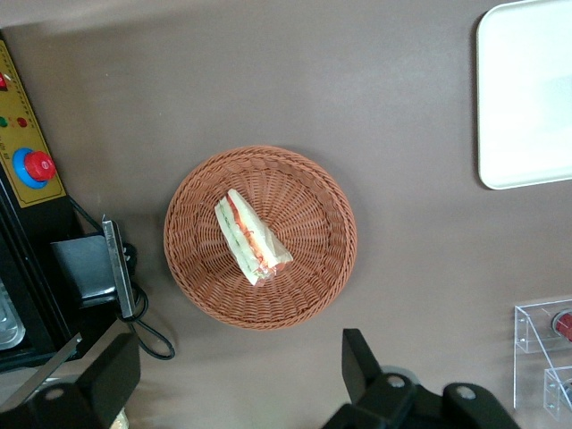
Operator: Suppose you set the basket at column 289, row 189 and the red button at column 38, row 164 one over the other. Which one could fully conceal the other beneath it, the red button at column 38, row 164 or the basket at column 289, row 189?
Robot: the basket
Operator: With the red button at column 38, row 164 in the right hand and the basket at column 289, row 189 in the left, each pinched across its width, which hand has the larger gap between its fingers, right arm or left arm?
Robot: left arm
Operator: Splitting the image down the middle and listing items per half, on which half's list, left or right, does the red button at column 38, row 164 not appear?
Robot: right
